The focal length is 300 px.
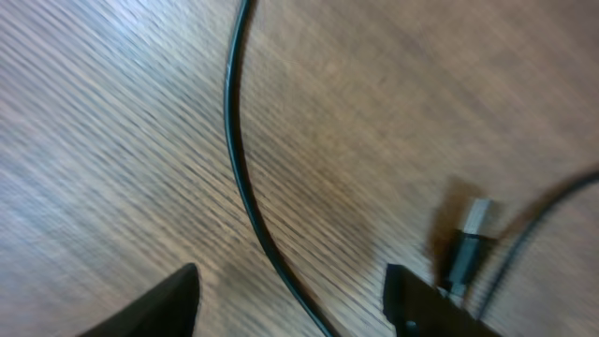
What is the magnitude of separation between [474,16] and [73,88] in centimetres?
13.7

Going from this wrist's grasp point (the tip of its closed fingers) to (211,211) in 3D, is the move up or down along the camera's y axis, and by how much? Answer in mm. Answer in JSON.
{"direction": "up", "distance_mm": 20}

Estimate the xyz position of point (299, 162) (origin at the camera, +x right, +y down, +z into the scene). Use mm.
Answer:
(1, -2, 105)

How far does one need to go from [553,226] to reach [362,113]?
81 mm

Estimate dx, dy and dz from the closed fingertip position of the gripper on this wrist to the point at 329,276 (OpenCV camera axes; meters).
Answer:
(0.012, 0.005, 0.015)

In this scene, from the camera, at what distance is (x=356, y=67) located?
102 mm

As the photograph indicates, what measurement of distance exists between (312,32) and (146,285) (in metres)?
0.107

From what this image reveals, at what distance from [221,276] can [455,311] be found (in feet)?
0.251

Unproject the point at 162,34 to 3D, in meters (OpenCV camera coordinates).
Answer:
(-0.045, -0.045, 0.101)

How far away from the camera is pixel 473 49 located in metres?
0.102

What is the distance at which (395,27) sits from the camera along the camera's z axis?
0.101 meters

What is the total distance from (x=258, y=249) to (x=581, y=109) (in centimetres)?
12.3

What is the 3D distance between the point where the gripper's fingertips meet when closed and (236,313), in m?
0.033

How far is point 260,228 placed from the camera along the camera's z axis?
10.7 centimetres

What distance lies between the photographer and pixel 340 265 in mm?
109

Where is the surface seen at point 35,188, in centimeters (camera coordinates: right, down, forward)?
(-9.2, 0.7, 10.6)

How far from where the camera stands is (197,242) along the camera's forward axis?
0.355 feet

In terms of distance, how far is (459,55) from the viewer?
0.335ft

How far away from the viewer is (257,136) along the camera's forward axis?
0.342ft

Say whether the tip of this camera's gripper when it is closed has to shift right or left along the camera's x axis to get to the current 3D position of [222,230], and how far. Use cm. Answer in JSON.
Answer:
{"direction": "left", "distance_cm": 2.6}

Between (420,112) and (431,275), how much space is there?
59mm

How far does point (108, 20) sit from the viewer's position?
0.328ft
